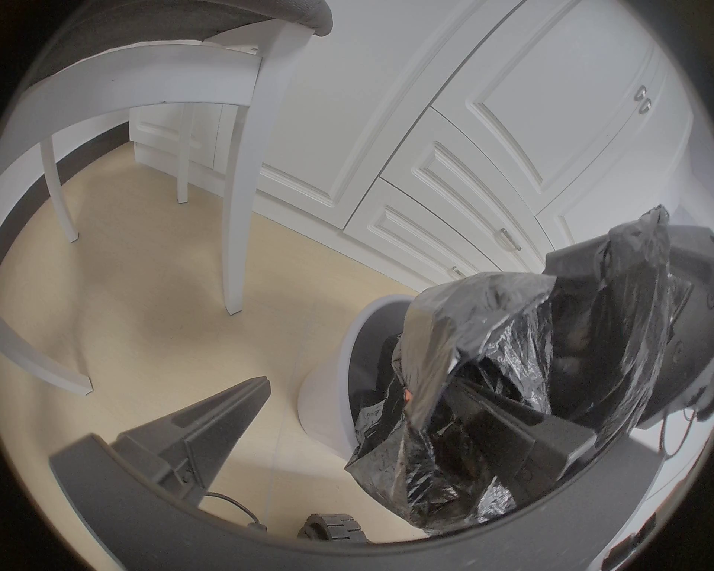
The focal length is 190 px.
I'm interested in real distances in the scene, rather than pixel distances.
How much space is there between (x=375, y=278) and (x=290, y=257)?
271mm

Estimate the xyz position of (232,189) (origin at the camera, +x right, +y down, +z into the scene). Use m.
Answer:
(-0.116, -0.091, 0.150)

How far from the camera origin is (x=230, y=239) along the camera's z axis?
0.652ft

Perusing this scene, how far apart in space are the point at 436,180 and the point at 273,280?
1.442 ft

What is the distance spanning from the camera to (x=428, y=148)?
0.334 metres

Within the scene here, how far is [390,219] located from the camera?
0.481m

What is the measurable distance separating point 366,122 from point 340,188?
161 millimetres

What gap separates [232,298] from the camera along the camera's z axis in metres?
0.298

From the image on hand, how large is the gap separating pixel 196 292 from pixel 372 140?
47.2 centimetres

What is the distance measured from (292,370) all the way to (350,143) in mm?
475

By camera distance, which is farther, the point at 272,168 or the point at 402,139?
the point at 272,168

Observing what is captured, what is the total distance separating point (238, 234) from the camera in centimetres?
20.1

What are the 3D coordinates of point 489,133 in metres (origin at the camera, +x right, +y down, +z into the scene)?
(0.276, -0.316, 0.278)

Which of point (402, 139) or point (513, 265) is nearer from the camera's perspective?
point (402, 139)

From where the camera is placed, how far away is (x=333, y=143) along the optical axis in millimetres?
350

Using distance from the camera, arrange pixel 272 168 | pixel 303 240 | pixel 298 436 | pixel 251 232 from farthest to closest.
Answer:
pixel 303 240
pixel 251 232
pixel 272 168
pixel 298 436

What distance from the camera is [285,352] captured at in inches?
13.98

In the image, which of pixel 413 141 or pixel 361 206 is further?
pixel 361 206

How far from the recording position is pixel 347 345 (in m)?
0.162

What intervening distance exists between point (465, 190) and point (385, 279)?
358 millimetres

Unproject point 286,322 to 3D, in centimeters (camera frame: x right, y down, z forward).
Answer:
(-14.6, 7.7, 39.1)

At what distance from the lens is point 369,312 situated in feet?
0.646

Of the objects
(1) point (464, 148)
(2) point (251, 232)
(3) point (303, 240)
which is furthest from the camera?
(3) point (303, 240)
